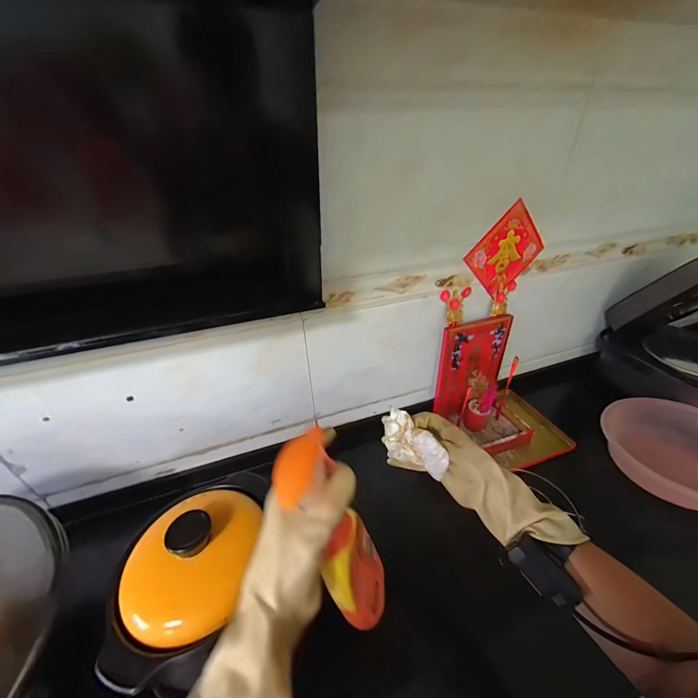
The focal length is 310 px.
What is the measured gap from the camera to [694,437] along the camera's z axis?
30.20 inches

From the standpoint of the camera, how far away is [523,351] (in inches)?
55.56

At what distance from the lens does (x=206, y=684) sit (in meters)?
0.233

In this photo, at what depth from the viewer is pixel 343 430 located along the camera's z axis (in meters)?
0.747

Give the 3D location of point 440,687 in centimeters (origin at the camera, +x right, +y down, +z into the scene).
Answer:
(17.2, 63.6, 57.3)

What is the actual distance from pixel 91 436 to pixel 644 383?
144.2 centimetres

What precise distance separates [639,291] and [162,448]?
1437 mm

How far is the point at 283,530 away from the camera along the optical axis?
0.926ft

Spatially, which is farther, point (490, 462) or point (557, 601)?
point (490, 462)

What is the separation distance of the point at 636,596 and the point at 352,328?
59.6cm

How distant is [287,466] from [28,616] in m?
0.420

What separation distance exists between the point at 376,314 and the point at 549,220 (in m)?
1.340

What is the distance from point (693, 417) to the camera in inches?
30.20

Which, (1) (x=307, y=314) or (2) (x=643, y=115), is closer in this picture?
(1) (x=307, y=314)

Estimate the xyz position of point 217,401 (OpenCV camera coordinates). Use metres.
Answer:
(-0.299, 0.119, 0.694)

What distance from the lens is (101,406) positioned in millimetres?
590

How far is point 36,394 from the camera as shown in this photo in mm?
544

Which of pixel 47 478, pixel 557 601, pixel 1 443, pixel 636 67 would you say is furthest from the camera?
pixel 636 67

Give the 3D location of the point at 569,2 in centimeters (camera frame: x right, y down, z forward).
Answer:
(49.2, -77.2, 67.9)

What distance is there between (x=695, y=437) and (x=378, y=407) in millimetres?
796

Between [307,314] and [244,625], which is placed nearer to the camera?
[244,625]

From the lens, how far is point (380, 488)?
72.6cm

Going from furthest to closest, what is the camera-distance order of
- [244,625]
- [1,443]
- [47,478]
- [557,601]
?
[47,478]
[1,443]
[557,601]
[244,625]
